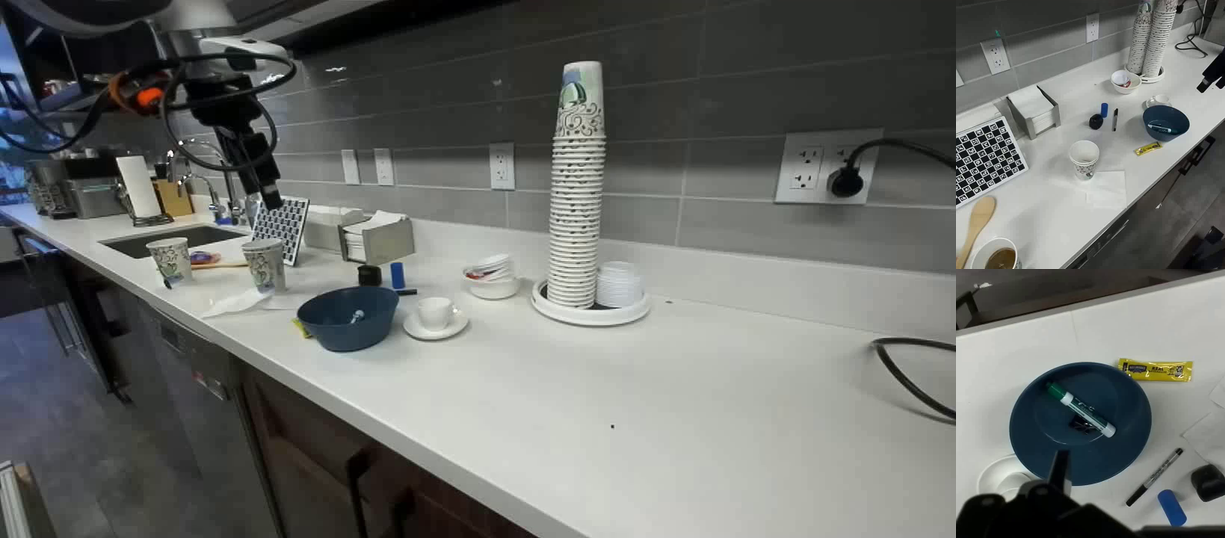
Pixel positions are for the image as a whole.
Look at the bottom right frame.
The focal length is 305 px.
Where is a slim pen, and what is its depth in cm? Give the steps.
Position in the image: (1155, 477)
Edge pixels: (1126, 505), (1181, 448)
Apparent size = √((1181 − 1126)² + (505 − 448)²) = 79 px
Real size ≈ 13.8 cm
Distance = focal length × real size / apparent size = 305 × 13.8 / 79 = 53.3 cm
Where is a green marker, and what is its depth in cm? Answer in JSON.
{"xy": [1086, 412], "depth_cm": 41.6}
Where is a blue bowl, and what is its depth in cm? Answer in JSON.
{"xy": [1099, 456], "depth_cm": 43.9}
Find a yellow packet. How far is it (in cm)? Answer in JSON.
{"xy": [1161, 371], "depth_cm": 42.2}
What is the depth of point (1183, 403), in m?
0.461
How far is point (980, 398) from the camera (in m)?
0.402
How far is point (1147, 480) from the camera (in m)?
0.520
